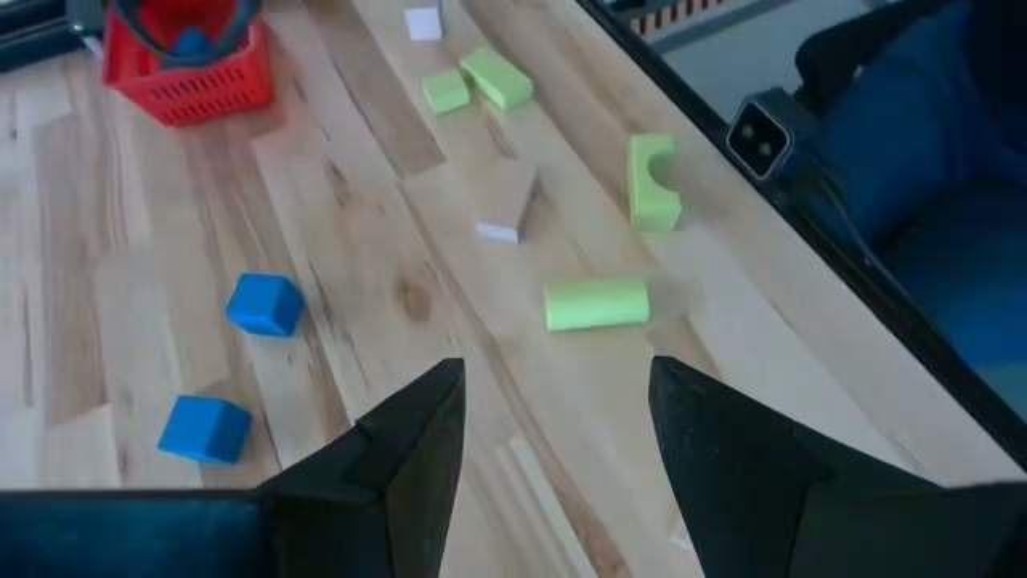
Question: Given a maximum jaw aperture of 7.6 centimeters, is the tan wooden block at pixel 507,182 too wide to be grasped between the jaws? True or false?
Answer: false

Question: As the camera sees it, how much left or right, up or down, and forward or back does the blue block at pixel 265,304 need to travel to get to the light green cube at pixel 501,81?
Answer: right 14.0 centimeters; up 17.8 centimeters; forward 10.4 centimeters

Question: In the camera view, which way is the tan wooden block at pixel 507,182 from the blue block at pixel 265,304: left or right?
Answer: right

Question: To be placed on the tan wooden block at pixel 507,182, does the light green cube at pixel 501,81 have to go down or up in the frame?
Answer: down

